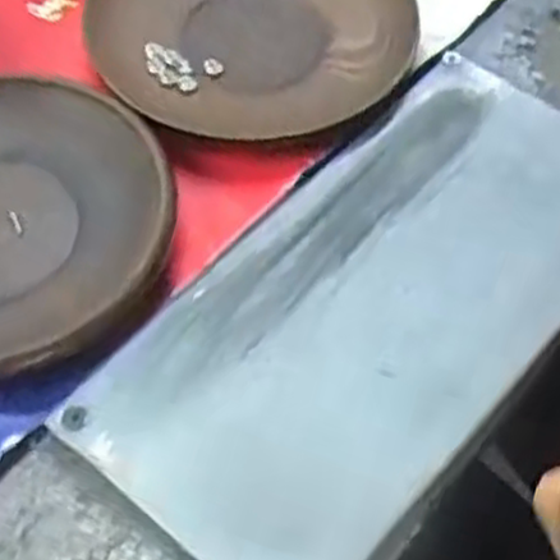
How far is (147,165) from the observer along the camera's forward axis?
0.313m

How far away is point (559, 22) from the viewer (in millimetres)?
372

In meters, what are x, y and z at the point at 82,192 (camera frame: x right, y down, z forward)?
(-0.065, -0.028, 0.317)

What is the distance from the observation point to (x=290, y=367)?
0.277 meters

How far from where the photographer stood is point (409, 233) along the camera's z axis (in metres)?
0.303

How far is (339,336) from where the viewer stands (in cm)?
28.4

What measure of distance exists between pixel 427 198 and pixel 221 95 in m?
0.085

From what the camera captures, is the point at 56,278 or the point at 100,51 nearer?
the point at 56,278

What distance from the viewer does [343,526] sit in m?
0.251

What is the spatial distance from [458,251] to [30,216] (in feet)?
0.453

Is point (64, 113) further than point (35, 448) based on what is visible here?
Yes

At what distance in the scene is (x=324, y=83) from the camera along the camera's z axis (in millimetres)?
342

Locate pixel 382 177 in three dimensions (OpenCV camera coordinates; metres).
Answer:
(0.034, -0.033, 0.315)

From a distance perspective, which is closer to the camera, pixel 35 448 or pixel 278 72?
pixel 35 448

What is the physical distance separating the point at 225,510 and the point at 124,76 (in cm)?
16.2

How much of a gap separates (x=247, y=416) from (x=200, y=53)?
147mm

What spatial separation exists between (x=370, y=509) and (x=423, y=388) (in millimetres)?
42

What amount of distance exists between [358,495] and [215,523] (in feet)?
0.129

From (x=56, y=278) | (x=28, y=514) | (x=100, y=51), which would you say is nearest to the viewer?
(x=28, y=514)

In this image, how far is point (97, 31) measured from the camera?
0.347m

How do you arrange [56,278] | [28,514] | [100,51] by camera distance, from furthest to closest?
[100,51] → [56,278] → [28,514]

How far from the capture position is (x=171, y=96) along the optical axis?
338mm

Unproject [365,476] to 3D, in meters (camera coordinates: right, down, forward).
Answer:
(0.023, 0.054, 0.259)
